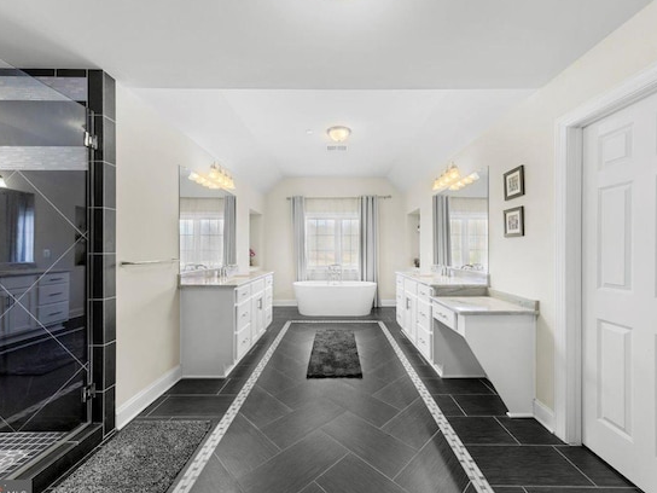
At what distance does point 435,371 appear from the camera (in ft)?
10.1

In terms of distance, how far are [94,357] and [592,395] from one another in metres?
3.04

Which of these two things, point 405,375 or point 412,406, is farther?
point 405,375

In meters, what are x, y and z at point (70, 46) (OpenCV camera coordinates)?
(-1.43, -1.11, 1.82)

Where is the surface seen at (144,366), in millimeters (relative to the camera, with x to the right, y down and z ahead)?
(-1402, 920, 2451)

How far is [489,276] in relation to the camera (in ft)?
9.82

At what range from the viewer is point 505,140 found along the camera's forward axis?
269cm

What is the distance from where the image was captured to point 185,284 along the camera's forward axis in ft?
10.0

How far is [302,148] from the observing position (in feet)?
15.5

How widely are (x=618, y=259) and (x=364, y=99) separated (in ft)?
8.06

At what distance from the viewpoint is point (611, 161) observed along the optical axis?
1.72 m

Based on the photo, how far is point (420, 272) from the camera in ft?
17.1

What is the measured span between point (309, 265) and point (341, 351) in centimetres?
313

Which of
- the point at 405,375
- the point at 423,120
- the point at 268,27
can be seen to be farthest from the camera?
the point at 423,120

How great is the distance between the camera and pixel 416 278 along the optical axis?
3928mm

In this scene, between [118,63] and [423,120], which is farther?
[423,120]

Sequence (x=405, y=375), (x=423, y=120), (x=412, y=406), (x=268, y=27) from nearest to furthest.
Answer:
(x=268, y=27) → (x=412, y=406) → (x=405, y=375) → (x=423, y=120)

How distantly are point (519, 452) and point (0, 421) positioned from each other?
3.14 metres

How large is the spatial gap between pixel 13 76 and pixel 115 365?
6.14 feet

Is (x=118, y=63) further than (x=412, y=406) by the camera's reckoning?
No

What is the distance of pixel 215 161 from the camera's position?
3.97 metres

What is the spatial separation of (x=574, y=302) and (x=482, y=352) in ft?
2.17

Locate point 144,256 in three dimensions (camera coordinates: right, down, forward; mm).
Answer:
(-1421, 82, 2494)
